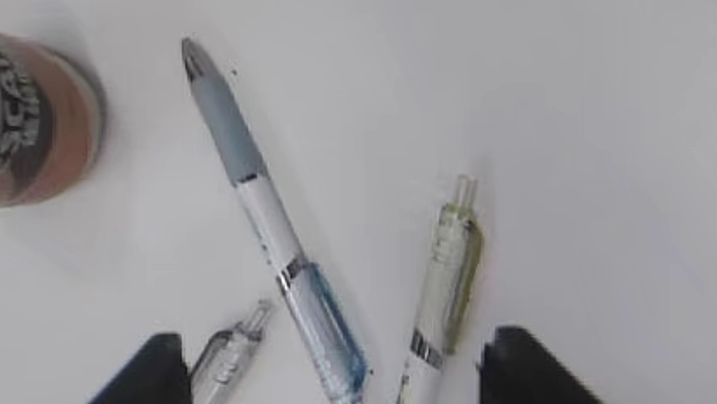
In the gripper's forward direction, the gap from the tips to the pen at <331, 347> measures 13.9 cm.
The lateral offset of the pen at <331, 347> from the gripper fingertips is 0.3 cm to the right.
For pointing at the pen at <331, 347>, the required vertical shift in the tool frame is down.
